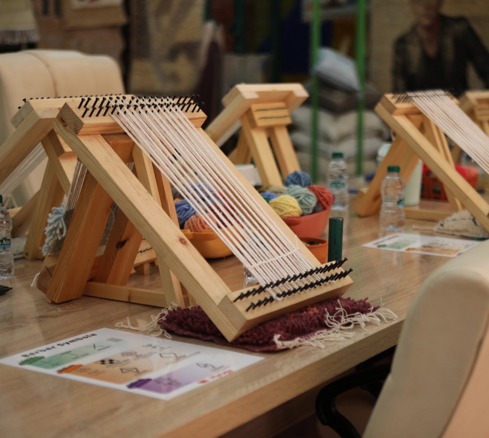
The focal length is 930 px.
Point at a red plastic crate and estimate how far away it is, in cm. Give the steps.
Position in the image: (437, 185)
Edges: (421, 189), (477, 172)
Span in pixels = sqrt((477 - 421)^2 + (189 - 172)^2) = 59 px
Actual span: about 18.9 cm
Distance from the camera = focal length * actual span / span in pixels = 930 * 18.9 / 59 = 297.9 cm
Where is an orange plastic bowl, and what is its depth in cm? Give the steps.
Position in the image: (207, 244)
Edges: (180, 230), (229, 255)
Span in pixels = sqrt((229 - 180)^2 + (255 - 230)^2) = 55 px
Actual span: about 13.0 cm
Distance from the camera = focal length * actual span / span in pixels = 930 * 13.0 / 55 = 219.8 cm
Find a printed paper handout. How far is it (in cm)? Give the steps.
Position in the image: (423, 244)
Edges: (362, 245), (477, 244)
Span in pixels = sqrt((477 - 362)^2 + (245 - 244)^2) = 115 px
Actual span: about 29.1 cm
Distance from the camera = focal length * actual span / span in pixels = 930 * 29.1 / 115 = 235.3 cm
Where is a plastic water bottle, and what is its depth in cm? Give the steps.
Position in the image: (392, 201)
Edges: (392, 165), (392, 230)
Span in pixels = 230 - 165 = 65 px
Actual span: about 17.8 cm
Distance from the camera = focal length * actual span / span in pixels = 930 * 17.8 / 65 = 254.7 cm
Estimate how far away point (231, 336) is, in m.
1.703
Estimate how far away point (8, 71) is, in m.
2.696
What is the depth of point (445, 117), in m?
2.603
